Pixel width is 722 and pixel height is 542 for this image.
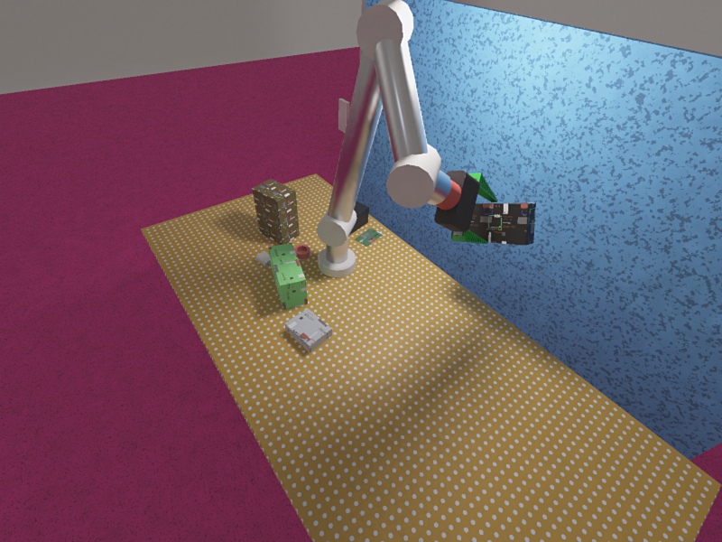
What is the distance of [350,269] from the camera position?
104.4 cm

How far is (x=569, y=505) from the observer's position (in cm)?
65.2

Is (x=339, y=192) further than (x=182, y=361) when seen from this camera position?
No

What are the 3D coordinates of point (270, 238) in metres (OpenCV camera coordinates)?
(-0.286, -0.101, 1.155)

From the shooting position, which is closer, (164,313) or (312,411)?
(312,411)

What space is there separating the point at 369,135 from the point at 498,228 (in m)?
0.348

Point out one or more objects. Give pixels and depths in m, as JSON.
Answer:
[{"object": "card", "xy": [368, 237], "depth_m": 1.185}, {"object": "box", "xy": [288, 275], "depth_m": 0.911}]

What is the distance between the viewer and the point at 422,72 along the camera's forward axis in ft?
3.725

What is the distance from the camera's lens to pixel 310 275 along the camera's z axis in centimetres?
104.7

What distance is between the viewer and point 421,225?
1429 millimetres

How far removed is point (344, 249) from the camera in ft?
3.313

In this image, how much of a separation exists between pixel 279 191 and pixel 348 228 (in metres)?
0.257

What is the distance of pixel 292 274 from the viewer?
916 millimetres

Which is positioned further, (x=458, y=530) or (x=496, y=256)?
(x=496, y=256)

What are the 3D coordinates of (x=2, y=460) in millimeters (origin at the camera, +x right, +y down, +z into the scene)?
(-1219, 642, 1243)

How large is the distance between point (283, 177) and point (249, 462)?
197.0 centimetres

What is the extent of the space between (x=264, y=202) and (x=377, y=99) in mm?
486

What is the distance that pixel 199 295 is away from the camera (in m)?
0.970
